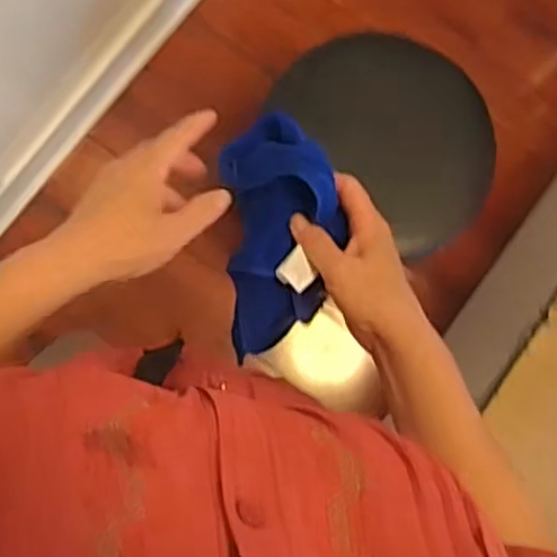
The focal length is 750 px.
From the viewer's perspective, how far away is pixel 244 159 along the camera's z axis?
1.900 ft

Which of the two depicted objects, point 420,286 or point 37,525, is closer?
point 37,525

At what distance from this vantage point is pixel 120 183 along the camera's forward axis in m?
0.479

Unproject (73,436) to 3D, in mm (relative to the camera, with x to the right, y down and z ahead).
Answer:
(-84, 65, 304)

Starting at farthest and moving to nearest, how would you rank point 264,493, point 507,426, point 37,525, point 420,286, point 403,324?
point 420,286 > point 507,426 > point 403,324 > point 264,493 > point 37,525

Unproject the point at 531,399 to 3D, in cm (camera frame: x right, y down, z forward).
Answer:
(32.1, 15.5, 97.8)

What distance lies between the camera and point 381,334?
52.7cm

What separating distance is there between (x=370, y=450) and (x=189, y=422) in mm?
89

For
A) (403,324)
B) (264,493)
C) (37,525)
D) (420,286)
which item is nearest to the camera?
(37,525)

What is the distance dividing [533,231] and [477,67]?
389 mm

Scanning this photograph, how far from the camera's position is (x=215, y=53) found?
147.5 centimetres

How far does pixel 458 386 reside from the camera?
525 millimetres

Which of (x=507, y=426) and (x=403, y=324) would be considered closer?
(x=403, y=324)

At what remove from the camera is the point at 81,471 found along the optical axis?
0.954 feet

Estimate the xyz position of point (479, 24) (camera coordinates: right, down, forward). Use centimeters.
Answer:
(38.1, -48.3, 145.4)

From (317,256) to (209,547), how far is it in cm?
29.3

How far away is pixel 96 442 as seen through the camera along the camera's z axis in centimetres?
30.9

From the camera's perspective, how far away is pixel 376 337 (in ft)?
1.763

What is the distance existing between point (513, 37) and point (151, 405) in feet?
4.269

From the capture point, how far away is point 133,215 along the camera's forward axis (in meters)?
0.471

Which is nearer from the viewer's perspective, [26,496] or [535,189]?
[26,496]

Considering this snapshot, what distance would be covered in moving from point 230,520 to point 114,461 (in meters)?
0.053

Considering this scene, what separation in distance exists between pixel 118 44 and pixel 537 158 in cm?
80.2
